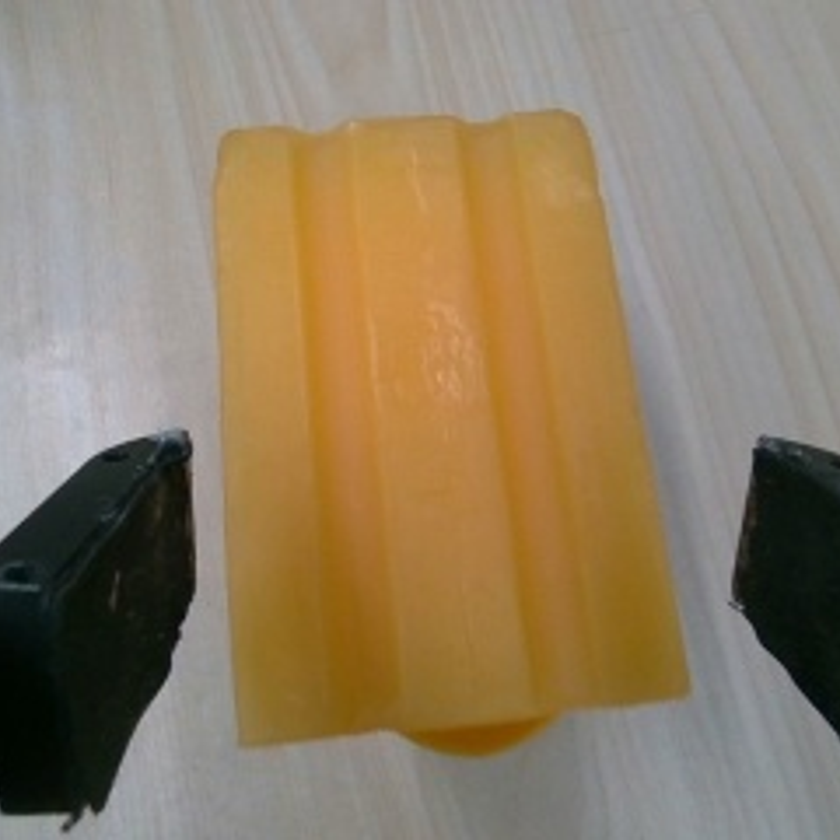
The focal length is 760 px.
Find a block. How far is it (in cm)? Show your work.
Position in the image: (449, 596)
Edge pixels: (226, 449), (642, 421)
Size in the image = sqrt((642 - 226)^2 + (449 - 421)^2) = 417 px
True size: about 7.0 cm
Depth = focal length * true size / size in the image = 760 * 7.0 / 417 = 12.8 cm
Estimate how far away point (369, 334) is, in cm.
13.1
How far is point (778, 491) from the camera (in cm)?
8.9
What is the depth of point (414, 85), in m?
0.247
